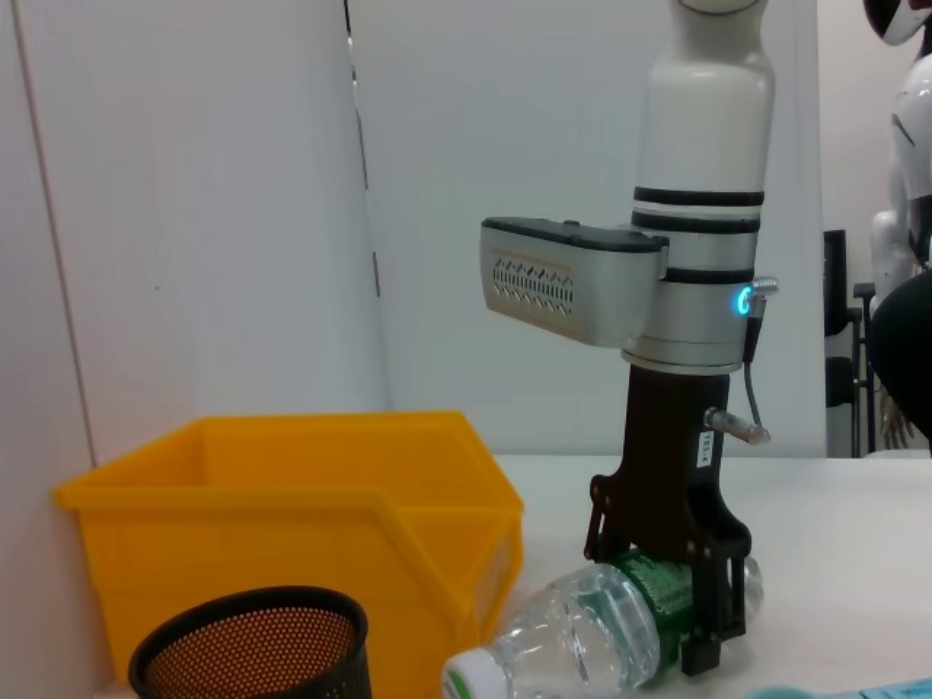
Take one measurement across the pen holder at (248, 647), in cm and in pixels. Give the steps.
Real size ≈ 8.4 cm
Opposite edges: (141, 642), (366, 642)
Size in the image = 366 - 141 = 225 px
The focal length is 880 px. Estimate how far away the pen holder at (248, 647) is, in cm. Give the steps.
Depth = focal length · real size / size in the image = 880 · 8.4 / 225 = 32.9 cm
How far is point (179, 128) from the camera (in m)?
0.575
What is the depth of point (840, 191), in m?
2.387
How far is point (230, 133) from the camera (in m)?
0.630
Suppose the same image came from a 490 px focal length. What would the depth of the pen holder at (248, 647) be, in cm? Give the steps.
Depth = focal length · real size / size in the image = 490 · 8.4 / 225 = 18.3 cm
